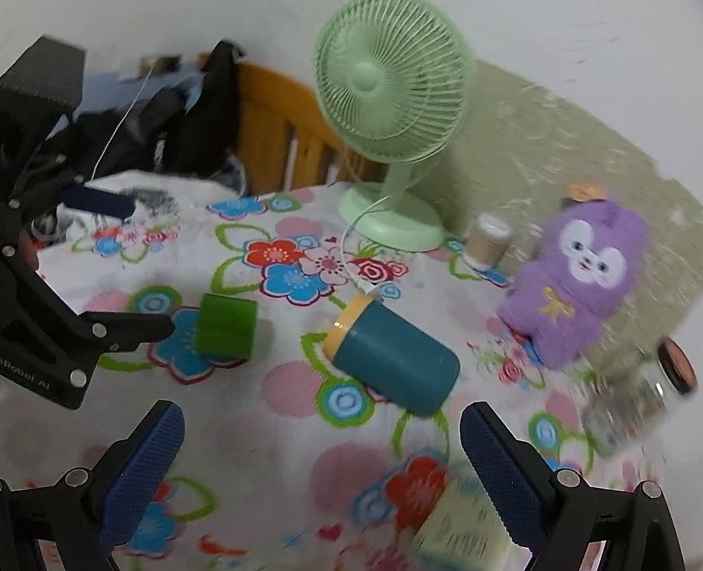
### Which of pixel x=204, y=84 and pixel x=149, y=479 is at the greater distance from the camera?
pixel x=204, y=84

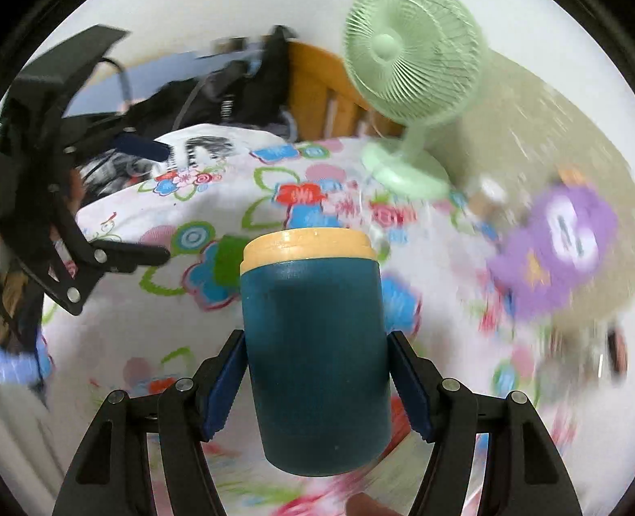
### Which of pixel x=119, y=198 and pixel x=338, y=398 is at the greater distance from the camera?
pixel x=119, y=198

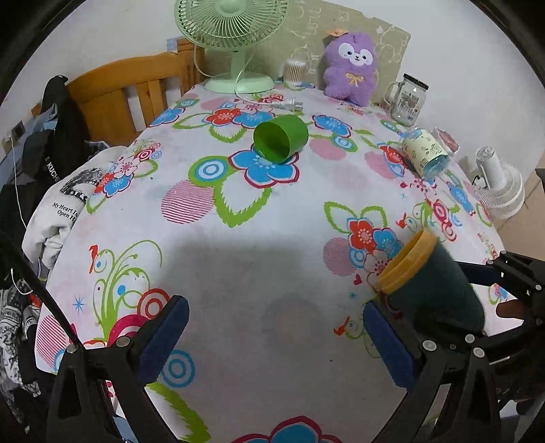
### Which of pixel x=248, y=103 and pixel x=246, y=189 is at the greater distance from the camera?
pixel x=248, y=103

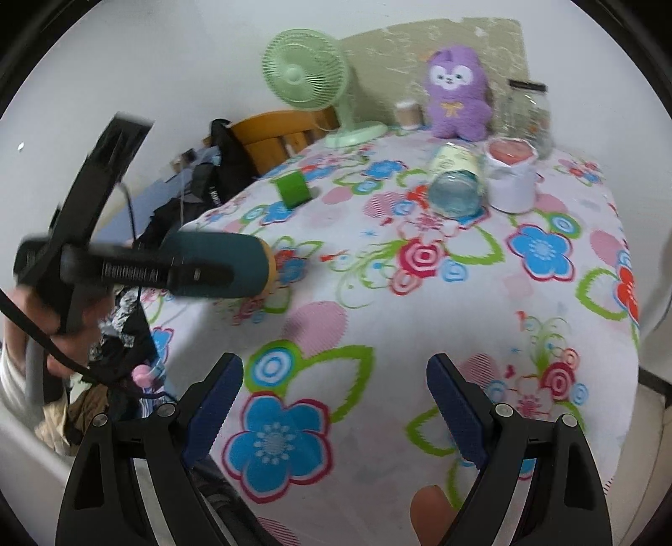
### Which of pixel x=359, y=66 and pixel x=420, y=155 is at the greater distance from the camera?
pixel x=359, y=66

